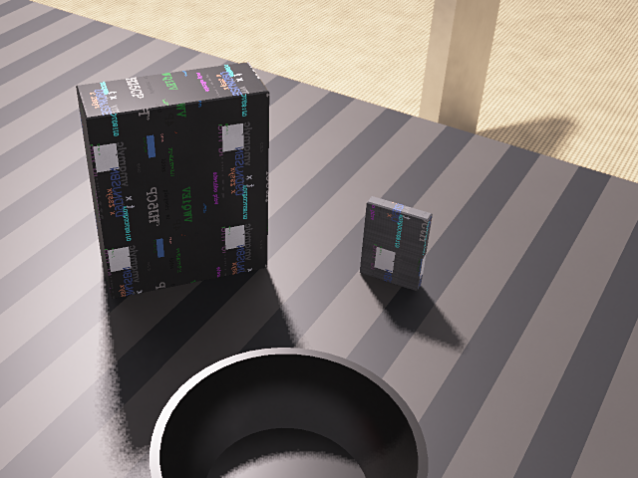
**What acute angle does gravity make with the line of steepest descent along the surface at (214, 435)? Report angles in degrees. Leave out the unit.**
43

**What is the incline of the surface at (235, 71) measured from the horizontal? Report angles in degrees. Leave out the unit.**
0

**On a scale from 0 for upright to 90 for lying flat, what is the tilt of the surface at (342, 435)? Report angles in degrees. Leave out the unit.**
48

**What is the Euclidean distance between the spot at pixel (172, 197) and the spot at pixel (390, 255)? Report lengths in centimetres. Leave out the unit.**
13.4

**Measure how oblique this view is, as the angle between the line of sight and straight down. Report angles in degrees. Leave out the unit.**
52

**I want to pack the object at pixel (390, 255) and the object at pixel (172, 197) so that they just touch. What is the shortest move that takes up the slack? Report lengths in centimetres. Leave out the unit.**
5.7

